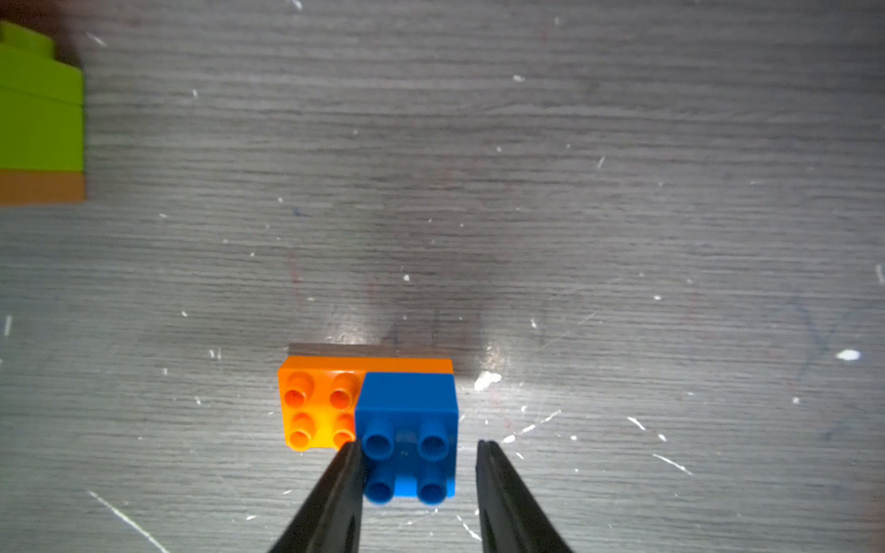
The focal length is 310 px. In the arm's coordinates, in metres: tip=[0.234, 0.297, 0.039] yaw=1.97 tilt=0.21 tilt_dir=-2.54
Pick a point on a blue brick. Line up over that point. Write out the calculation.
Blue brick: at (407, 397)
Going straight down, the gripper lands at: (432, 454)
Error right in the picture ≈ -0.007 m
Error up in the picture ≈ 0.018 m
Picture right, in the arm's axes = (cos(yaw), sin(yaw)) = (cos(1.97), sin(1.97)) = (-0.389, 0.921)
Picture up, in the arm's axes = (-sin(yaw), cos(yaw)) = (-0.921, -0.389)
Move = error right × picture right + error up × picture up = -0.007 × (-0.389, 0.921) + 0.018 × (-0.921, -0.389) = (-0.014, -0.013) m
Target = tip + move = (0.234, 0.297) + (-0.014, -0.013) = (0.220, 0.284) m
Distance to move = √((-0.014)² + (-0.013)²) = 0.019 m
Lined up before moving (within 0.02 m)? 0.019 < 0.02, so yes
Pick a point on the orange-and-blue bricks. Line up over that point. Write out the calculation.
Orange-and-blue bricks: at (368, 411)
Going straight down, the gripper lands at: (432, 454)
Error right in the picture ≈ -0.019 m
Error up in the picture ≈ 0.018 m
Picture right, in the arm's axes = (cos(yaw), sin(yaw)) = (cos(1.97), sin(1.97)) = (-0.389, 0.921)
Picture up, in the arm's axes = (-sin(yaw), cos(yaw)) = (-0.921, -0.389)
Move = error right × picture right + error up × picture up = -0.019 × (-0.389, 0.921) + 0.018 × (-0.921, -0.389) = (-0.009, -0.025) m
Target = tip + move = (0.234, 0.297) + (-0.009, -0.025) = (0.225, 0.272) m
Distance to move = √((-0.009)² + (-0.025)²) = 0.027 m
Lined up before moving (within 0.02 m)? 0.027 ≥ 0.02, so no
